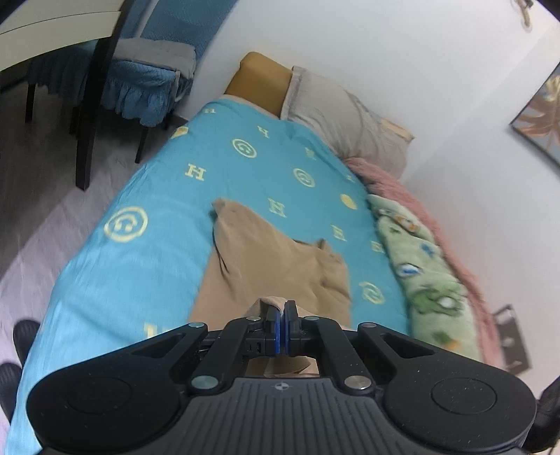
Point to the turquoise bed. (147, 266)
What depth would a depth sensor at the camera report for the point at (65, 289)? about 26.2 centimeters
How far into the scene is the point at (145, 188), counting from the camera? about 43.4 centimeters
